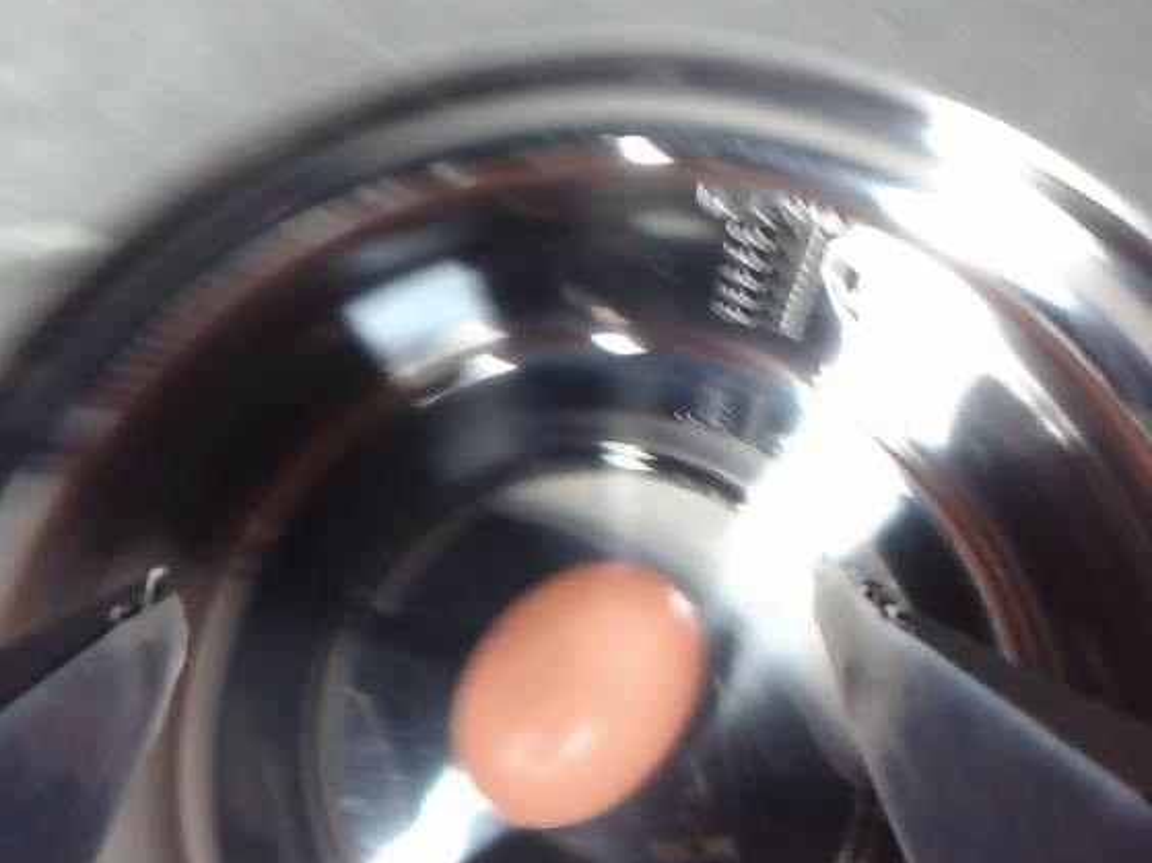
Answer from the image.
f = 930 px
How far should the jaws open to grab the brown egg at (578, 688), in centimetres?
approx. 5.6 centimetres
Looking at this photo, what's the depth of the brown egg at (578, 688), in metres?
approx. 0.180 metres
